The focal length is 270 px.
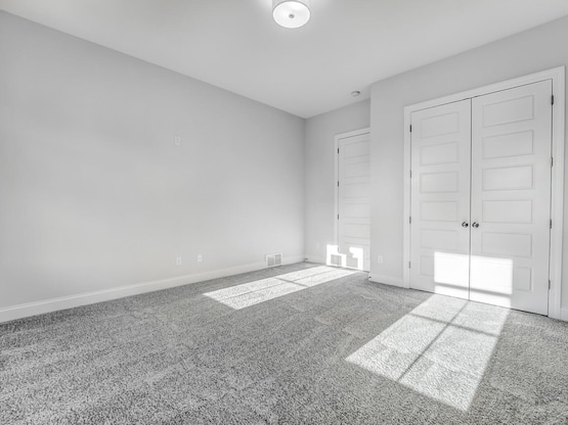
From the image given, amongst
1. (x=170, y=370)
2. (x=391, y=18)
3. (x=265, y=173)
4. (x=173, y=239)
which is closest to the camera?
(x=170, y=370)

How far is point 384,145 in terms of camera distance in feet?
13.1

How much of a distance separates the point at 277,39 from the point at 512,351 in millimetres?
3722

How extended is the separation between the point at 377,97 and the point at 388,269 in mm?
2614

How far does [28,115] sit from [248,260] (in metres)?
3.33

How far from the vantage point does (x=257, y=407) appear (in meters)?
1.53

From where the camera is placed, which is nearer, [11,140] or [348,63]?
[11,140]

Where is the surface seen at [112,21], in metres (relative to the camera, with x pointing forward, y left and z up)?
(2.90, 1.77, 1.98)

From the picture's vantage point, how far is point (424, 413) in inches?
56.7

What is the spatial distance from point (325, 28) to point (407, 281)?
3341 mm

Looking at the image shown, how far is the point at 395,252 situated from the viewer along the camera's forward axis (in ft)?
12.7

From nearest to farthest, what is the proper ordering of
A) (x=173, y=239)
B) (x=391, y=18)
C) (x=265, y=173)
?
1. (x=391, y=18)
2. (x=173, y=239)
3. (x=265, y=173)

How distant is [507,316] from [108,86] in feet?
17.2

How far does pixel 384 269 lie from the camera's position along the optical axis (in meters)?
4.01

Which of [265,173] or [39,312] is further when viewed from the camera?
[265,173]

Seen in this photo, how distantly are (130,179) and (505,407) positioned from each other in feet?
13.6

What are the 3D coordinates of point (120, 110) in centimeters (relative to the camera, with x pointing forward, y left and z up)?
(349, 204, 128)

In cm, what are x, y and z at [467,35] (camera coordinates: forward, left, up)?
(288, -204, 197)

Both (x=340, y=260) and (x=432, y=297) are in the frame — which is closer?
(x=432, y=297)

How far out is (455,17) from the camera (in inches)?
103

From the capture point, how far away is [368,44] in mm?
3095

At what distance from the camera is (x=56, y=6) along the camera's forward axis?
2.70 metres

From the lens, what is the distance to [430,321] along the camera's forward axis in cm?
264
